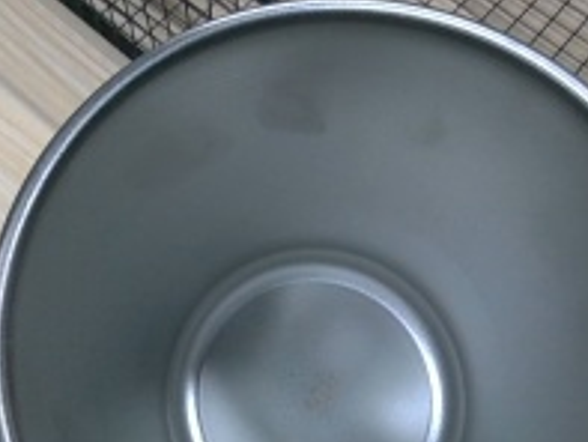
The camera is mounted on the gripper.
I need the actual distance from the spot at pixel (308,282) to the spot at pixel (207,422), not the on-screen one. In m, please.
Around 0.030 metres.
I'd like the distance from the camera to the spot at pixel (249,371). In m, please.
Around 0.113 metres.
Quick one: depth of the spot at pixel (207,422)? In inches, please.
Around 4.3 inches.
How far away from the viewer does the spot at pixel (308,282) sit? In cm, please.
Around 11.7 centimetres.
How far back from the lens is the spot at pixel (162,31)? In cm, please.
Around 31.2 centimetres.
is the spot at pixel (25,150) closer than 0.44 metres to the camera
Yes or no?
Yes.
